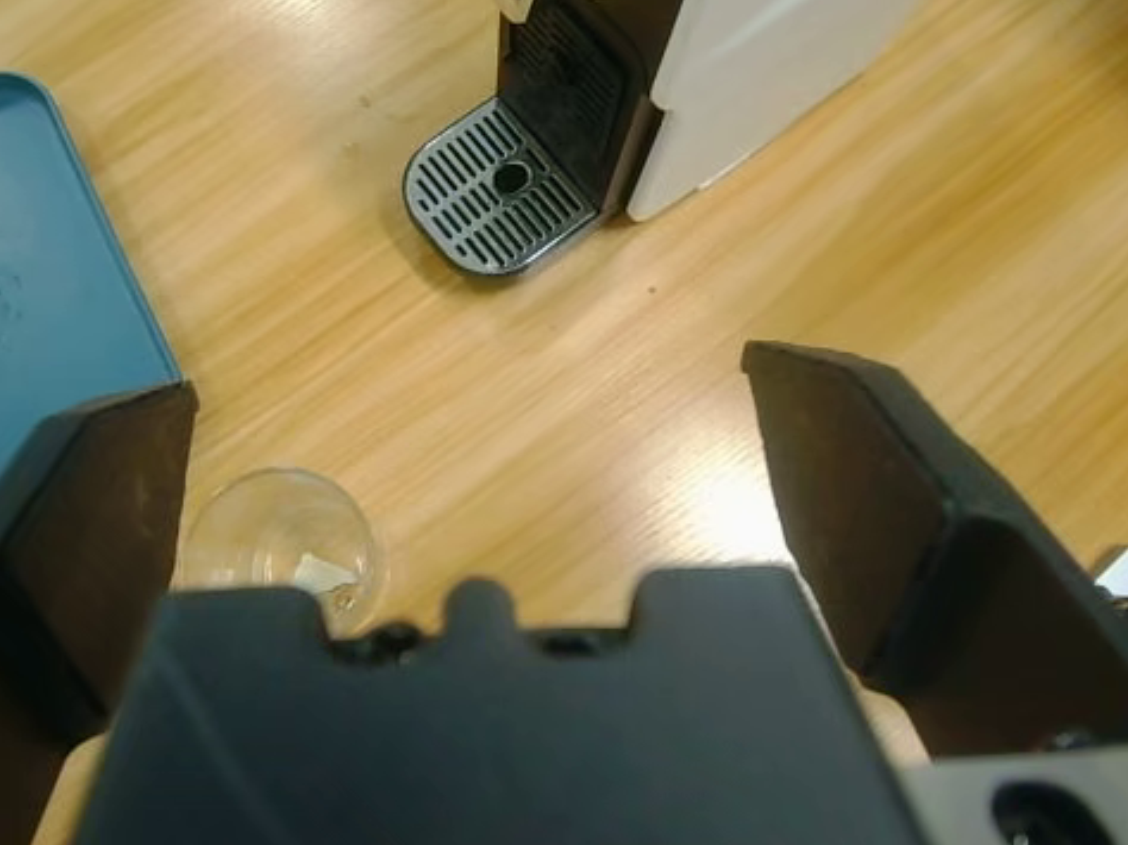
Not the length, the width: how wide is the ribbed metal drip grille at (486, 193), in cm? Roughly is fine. 8 cm
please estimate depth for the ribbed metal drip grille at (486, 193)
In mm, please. 353 mm
